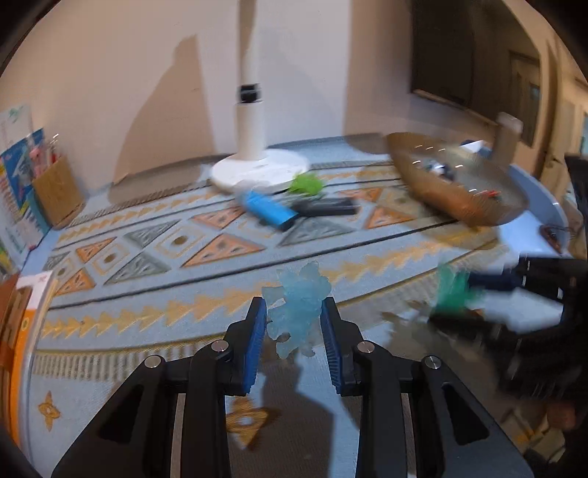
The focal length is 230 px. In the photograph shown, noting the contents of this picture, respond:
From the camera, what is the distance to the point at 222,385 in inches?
2.46

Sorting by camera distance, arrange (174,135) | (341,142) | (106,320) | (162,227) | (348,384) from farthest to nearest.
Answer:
(341,142) > (174,135) > (162,227) > (106,320) > (348,384)

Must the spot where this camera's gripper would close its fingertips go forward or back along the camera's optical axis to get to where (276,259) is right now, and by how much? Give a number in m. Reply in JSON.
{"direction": "forward", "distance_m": 0.081}

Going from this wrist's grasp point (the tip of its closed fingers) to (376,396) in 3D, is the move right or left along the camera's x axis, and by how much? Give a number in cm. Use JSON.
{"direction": "right", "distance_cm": 2.5}

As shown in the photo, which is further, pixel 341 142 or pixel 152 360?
pixel 341 142

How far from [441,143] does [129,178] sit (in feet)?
2.125

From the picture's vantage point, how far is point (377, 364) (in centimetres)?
6.6

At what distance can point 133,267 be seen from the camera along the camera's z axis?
0.199 meters

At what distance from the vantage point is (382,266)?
8.06 inches

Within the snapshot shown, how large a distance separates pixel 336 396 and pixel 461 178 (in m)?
0.477

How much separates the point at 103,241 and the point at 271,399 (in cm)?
29.1

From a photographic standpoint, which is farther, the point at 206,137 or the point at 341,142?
the point at 341,142

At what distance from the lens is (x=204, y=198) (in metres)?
0.299

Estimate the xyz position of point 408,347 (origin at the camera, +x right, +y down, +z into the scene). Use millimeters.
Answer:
(88, 77, 141)

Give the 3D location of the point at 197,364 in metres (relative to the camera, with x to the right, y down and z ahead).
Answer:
(-0.033, 0.041, 0.065)

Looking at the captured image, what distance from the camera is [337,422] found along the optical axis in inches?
4.16

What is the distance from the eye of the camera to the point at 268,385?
0.126m

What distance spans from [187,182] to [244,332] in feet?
1.084

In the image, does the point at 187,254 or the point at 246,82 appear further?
the point at 246,82

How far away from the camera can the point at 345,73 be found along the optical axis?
13.86 inches

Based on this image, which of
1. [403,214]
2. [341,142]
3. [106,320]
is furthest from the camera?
[341,142]

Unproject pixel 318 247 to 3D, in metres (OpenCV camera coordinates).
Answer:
(0.026, 0.002, 0.224)

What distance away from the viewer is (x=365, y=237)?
0.236m

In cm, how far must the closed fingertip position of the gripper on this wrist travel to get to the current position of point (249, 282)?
7.1

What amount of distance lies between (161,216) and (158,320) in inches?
6.57

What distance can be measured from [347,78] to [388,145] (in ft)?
0.691

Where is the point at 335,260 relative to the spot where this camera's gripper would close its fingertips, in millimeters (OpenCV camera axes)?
(41, -21, 80)
